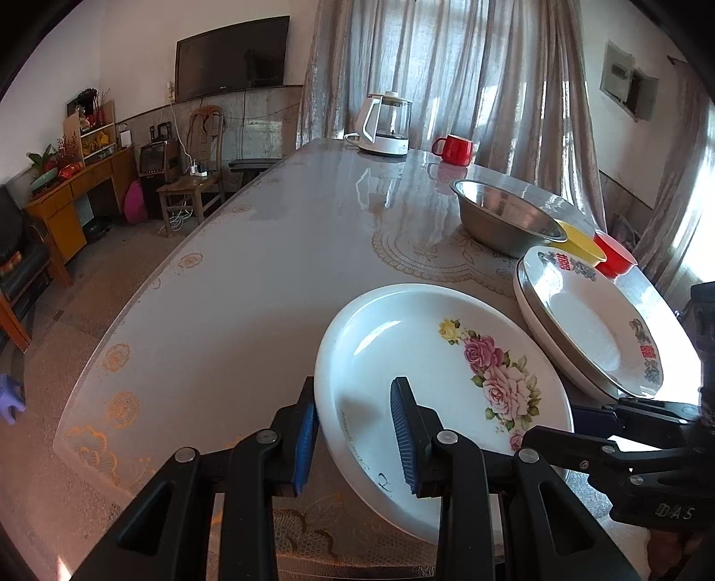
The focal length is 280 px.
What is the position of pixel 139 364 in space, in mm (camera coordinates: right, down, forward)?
(-147, 35, 141)

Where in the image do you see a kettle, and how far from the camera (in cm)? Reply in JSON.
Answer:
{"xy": [387, 125], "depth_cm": 57.4}

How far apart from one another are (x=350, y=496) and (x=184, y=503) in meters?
0.086

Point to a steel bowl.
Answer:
(505, 215)

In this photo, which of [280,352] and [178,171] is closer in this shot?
[280,352]

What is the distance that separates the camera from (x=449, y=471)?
0.064 meters

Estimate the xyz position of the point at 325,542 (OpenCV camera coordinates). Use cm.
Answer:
(-1.3, 10.4, 9.1)

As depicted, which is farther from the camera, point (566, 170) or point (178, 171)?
point (178, 171)

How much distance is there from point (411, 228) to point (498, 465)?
0.288m

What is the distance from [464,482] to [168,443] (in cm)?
14.3

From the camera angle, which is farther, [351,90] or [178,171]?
[178,171]

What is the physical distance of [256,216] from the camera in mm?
298

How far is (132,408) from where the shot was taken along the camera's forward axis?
0.388 feet

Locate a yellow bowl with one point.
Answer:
[581, 244]

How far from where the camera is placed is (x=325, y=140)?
28.46 inches

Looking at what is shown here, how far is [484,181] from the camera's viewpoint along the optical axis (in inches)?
23.20

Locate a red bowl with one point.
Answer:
(615, 257)

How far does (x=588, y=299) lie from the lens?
0.750 ft

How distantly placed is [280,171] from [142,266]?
1.657m

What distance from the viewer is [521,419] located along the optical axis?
13.5 cm

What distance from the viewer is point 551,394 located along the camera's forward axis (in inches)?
5.23

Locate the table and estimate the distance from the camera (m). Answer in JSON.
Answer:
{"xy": [246, 291], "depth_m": 0.203}
